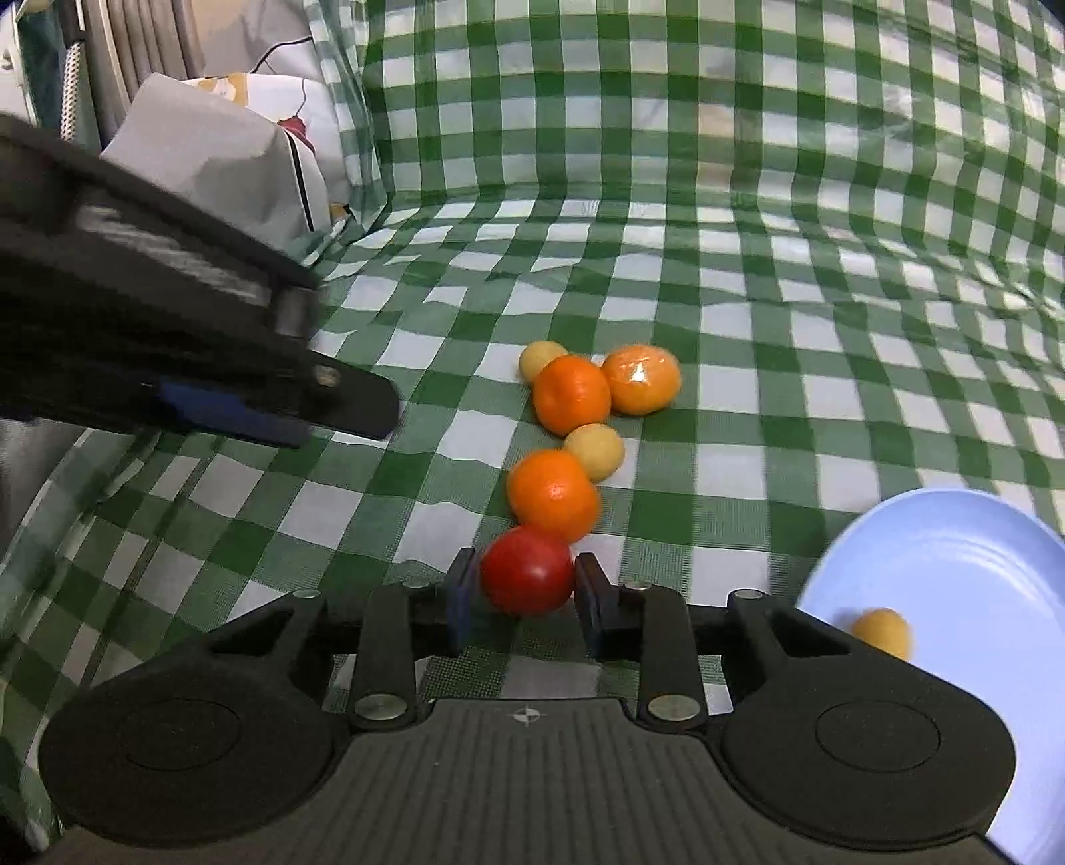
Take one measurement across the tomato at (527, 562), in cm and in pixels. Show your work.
Real size ~ 2.6 cm
Opposite edges: (527, 525), (527, 615)
Size in the image = 615 - 525 = 90 px
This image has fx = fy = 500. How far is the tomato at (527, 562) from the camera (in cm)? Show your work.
Depth = focal length * real size / size in the image = 500 * 2.6 / 90 = 14.4 cm
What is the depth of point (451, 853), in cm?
3.4
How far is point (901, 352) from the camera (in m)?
0.255
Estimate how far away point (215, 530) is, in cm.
20.5
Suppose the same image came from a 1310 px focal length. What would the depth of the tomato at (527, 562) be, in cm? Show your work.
Depth = focal length * real size / size in the image = 1310 * 2.6 / 90 = 37.8 cm
